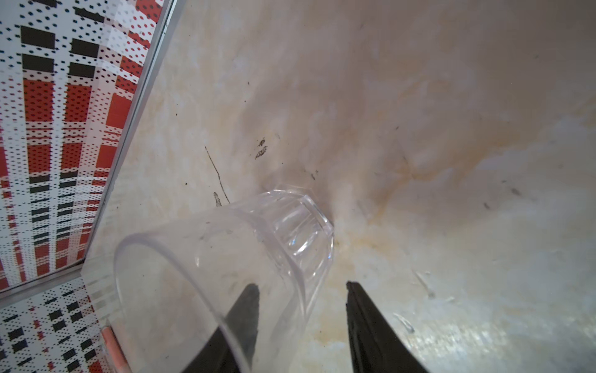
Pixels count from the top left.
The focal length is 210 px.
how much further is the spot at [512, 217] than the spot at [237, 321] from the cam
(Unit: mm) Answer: 20 mm.
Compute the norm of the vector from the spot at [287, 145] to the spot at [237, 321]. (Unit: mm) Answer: 105 mm.
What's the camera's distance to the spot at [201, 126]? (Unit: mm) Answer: 198 mm.
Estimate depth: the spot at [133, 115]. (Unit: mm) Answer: 291 mm.
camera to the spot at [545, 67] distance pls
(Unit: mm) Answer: 80 mm.
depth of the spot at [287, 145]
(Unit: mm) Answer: 149 mm.
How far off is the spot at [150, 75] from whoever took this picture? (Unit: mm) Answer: 251 mm.
